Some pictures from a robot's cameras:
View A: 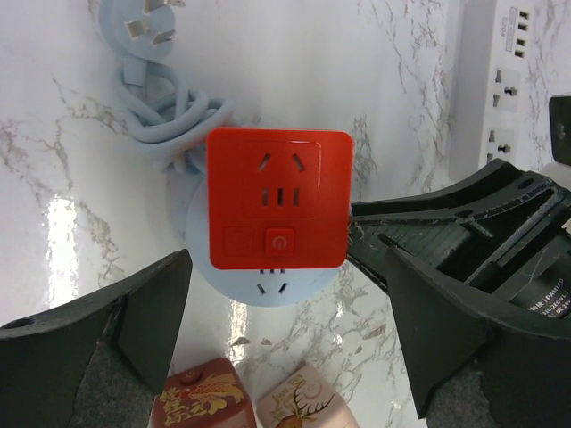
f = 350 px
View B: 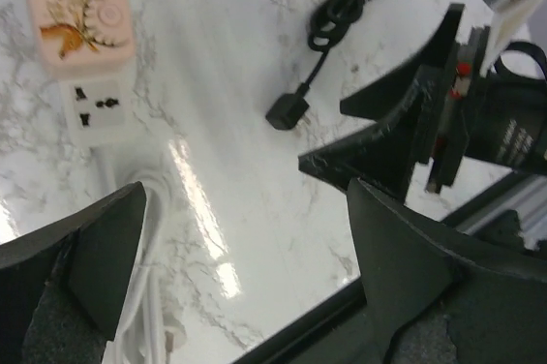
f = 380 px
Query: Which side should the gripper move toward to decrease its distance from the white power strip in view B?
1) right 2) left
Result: 2
